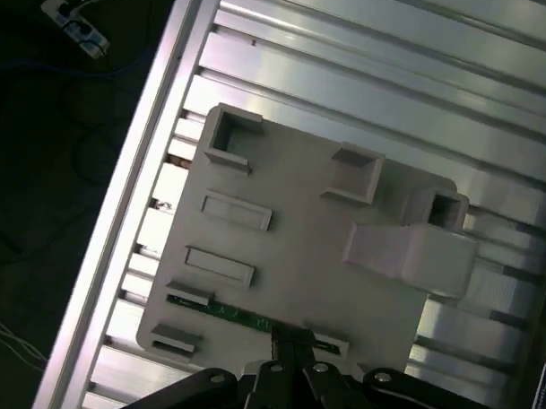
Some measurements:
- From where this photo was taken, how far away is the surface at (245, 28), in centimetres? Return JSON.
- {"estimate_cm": 30.6}
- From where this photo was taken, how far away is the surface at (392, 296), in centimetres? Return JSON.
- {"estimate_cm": 29.2}
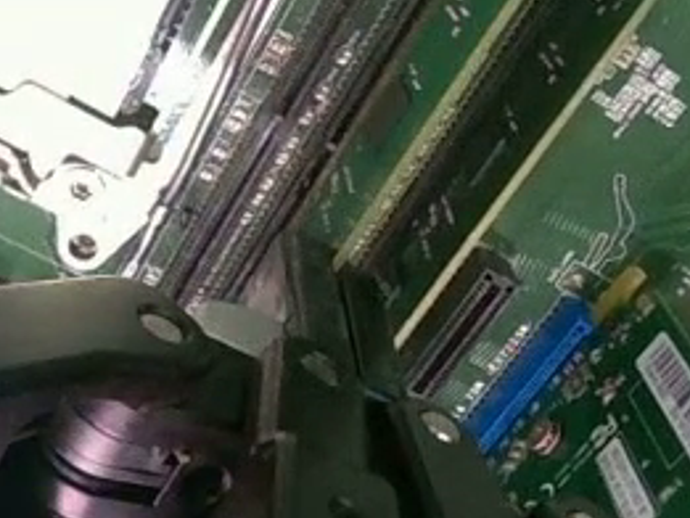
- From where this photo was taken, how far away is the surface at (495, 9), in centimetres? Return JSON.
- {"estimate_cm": 16.1}
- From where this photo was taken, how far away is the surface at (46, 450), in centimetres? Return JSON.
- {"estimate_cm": 11.1}
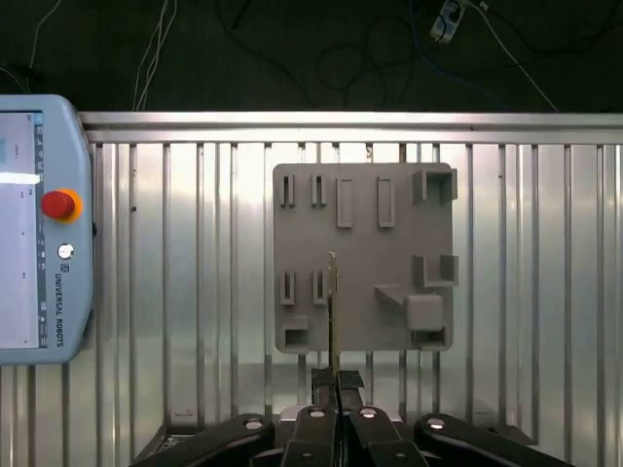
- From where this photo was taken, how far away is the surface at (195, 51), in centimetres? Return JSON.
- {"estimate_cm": 128.7}
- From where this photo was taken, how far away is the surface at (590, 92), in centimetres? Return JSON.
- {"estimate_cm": 129.4}
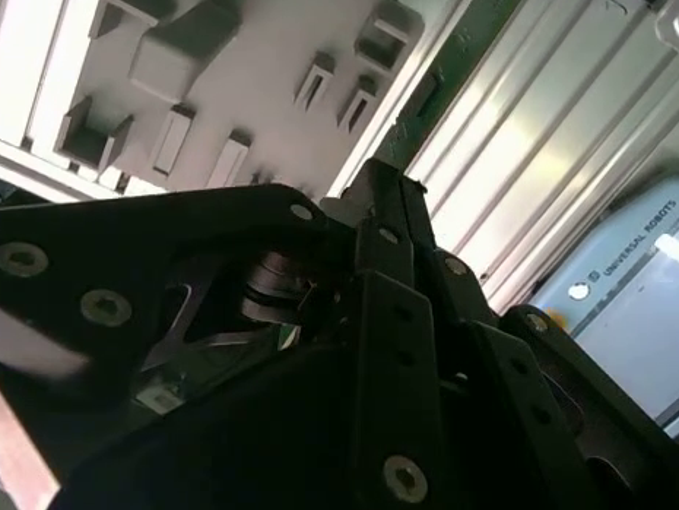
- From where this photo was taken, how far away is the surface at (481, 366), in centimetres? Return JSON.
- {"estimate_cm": 9.6}
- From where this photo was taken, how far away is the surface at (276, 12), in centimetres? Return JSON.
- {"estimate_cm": 39.8}
